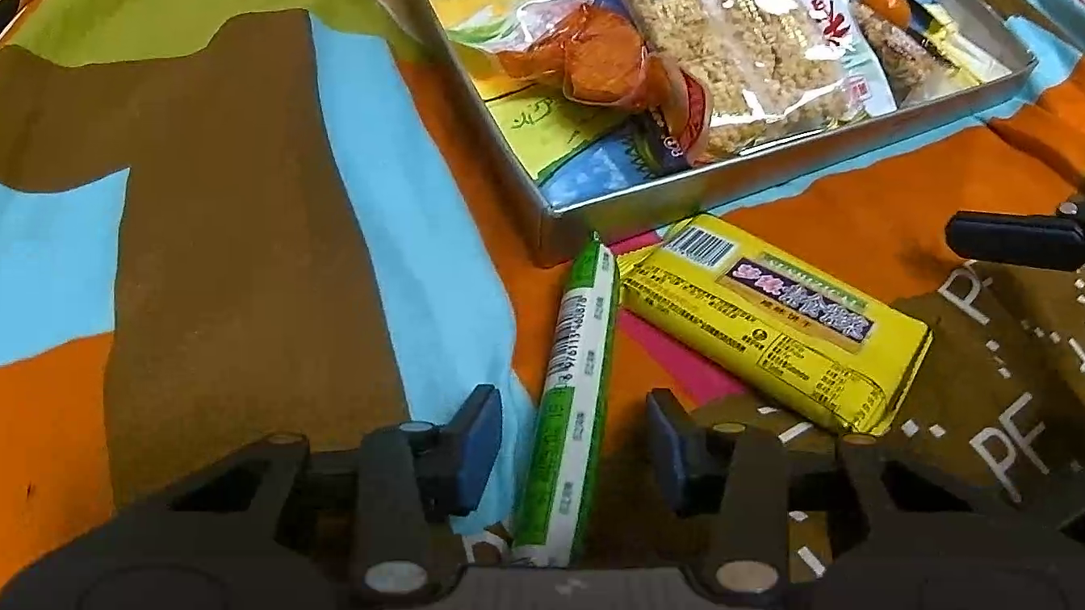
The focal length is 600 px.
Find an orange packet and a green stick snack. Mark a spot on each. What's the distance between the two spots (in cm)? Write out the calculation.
Orange packet: at (597, 66), depth ≈ 22.8 cm
Green stick snack: at (573, 409), depth ≈ 13.8 cm
Gap across the image ≈ 11.2 cm
Depth gap = 22.8 − 13.8 = 9.0 cm
Total distance = √(gap across the image² + depth gap²) = √(11.2² + 9.0²) = 14.4 cm
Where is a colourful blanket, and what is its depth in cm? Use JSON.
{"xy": [190, 151], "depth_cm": 14.8}
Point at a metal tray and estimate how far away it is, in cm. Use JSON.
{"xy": [545, 223], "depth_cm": 18.4}
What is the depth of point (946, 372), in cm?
15.9
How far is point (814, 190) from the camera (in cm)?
23.6
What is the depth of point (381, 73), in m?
0.21
